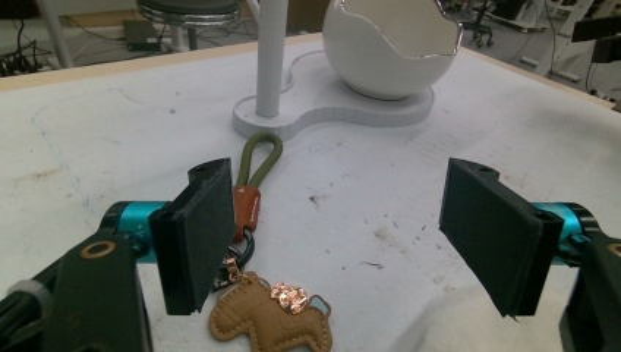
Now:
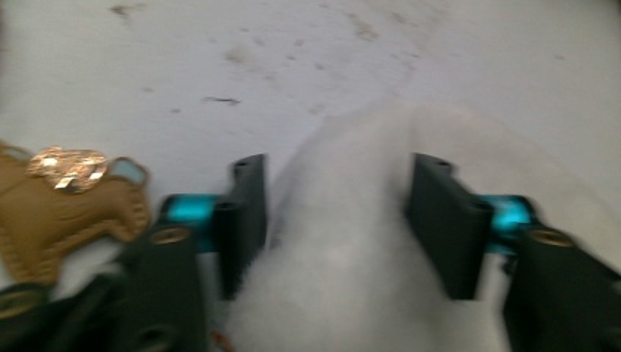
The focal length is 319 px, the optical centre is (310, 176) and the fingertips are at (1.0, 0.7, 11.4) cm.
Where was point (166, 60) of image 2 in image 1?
[338, 233]
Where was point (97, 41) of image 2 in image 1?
[301, 218]
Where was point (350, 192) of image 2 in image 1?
out of view
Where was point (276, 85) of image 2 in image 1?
[407, 258]
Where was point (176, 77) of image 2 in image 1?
[344, 244]
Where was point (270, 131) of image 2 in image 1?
[404, 291]
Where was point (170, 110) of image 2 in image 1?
[340, 267]
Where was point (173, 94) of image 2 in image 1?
[342, 256]
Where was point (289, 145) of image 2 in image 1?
[418, 305]
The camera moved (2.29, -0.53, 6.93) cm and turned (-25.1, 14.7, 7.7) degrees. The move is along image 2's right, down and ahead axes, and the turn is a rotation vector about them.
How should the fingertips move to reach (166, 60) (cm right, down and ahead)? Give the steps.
In image 1: (338, 233)
Lens distortion: small
With the camera's turn undone = (338, 233) rotated by (25.1, -14.7, -7.7) degrees = (252, 92)
Parallax in x = 252 − 166 = 86 px
Pixels from centre = 252 − 310 = -58 px
Depth = (focal length × move right − pixels from centre × move ahead) ÷ parallax = (319 × 2.29 − (-58) × 6.93) ÷ 86 = (730.51 − (-401.94)) ÷ 86 = 1132.45 ÷ 86 = 13.2 cm
Right of the camera = (x − centre x) × depth ÷ focal length = (166 − 310) × 13.2 ÷ 319 = -6.0 cm
Down from the camera = (y − centre y) × depth ÷ focal length = (60 − 176) × 13.2 ÷ 319 = -4.8 cm
Offset = (right, down, depth) − fingertips = (-6.0, -4.8, 13.2) − (1.0, 0.7, 11.4) = (-7.0, -5.5, 1.8) cm
Between the fingers? no
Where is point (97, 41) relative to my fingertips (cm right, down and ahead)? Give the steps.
In image 1: (301, 218)
Lens distortion: small
With the camera's turn undone = (301, 218) rotated by (25.1, -14.7, -7.7) degrees = (210, 80)
Parallax in x = 210 − 97 = 113 px
Pixels from centre = 210 − 310 = -100 px
Depth = (focal length × move right − pixels from centre × move ahead) ÷ parallax = (319 × 2.29 − (-100) × 6.93) ÷ 113 = (730.51 − (-693)) ÷ 113 = 1423.51 ÷ 113 = 12.6 cm
Right of the camera = (x − centre x) × depth ÷ focal length = (97 − 310) × 12.6 ÷ 319 = -8.4 cm
Down from the camera = (y − centre y) × depth ÷ focal length = (41 − 176) × 12.6 ÷ 319 = -5.3 cm
Offset = (right, down, depth) − fingertips = (-8.4, -5.3, 12.6) − (1.0, 0.7, 11.4) = (-9.4, -6.0, 1.2) cm
Between the fingers? no
